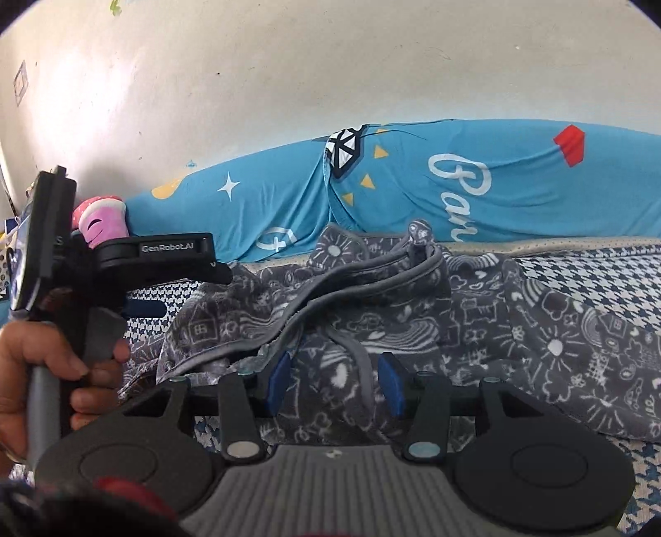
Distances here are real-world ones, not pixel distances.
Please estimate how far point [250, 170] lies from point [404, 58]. 30.7 cm
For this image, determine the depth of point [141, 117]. 52.6 cm
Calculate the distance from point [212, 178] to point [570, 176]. 56.6 cm
